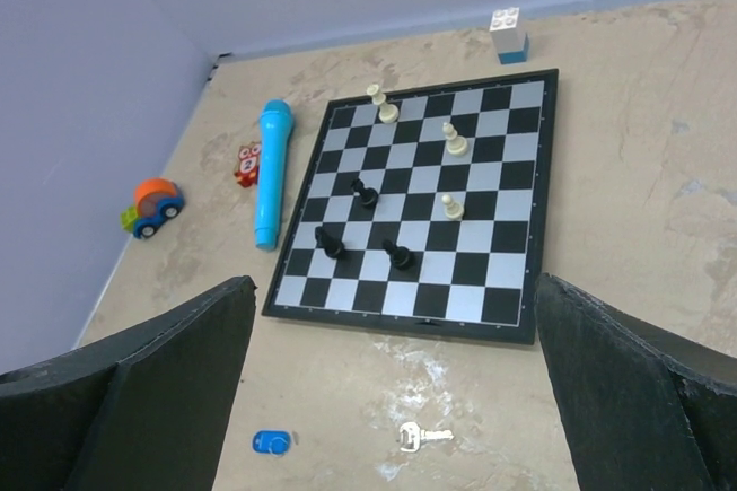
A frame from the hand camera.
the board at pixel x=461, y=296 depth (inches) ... 18.9
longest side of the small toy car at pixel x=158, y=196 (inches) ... 4.0
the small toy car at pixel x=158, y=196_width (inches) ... 2.3
